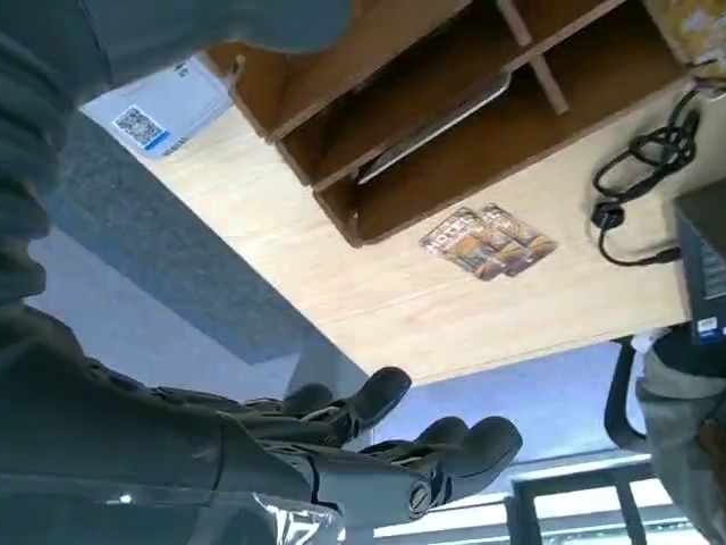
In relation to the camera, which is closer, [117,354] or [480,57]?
[480,57]

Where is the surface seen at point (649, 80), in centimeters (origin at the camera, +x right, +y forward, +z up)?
(9.6, 15.9, 6.4)

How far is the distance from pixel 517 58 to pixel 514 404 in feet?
8.528

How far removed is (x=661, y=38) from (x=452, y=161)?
0.084 m

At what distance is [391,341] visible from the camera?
0.541 meters

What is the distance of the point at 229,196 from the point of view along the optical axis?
1.242ft

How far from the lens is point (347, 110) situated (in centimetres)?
23.1

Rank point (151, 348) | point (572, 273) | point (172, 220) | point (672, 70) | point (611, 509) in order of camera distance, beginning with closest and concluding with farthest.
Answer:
1. point (672, 70)
2. point (572, 273)
3. point (172, 220)
4. point (151, 348)
5. point (611, 509)

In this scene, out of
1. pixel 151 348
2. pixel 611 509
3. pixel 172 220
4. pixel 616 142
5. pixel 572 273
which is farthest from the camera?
pixel 611 509

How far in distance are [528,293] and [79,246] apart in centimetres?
150.9

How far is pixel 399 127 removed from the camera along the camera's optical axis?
7.49 inches

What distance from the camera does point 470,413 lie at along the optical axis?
102.72 inches

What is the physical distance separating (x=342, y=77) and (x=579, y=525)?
3.778m

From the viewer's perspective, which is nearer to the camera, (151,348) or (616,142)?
(616,142)

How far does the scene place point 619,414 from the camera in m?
0.965

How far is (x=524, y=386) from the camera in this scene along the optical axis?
2.365 meters

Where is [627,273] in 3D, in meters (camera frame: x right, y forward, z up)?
(0.249, 0.449, 0.000)

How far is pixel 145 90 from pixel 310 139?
0.120 metres

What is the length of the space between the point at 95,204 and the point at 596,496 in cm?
341.6

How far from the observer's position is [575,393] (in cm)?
244.1

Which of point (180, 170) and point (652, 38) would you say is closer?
point (652, 38)

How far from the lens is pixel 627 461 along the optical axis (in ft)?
10.475

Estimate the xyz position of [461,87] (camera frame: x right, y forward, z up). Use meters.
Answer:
(0.036, 0.179, 0.068)
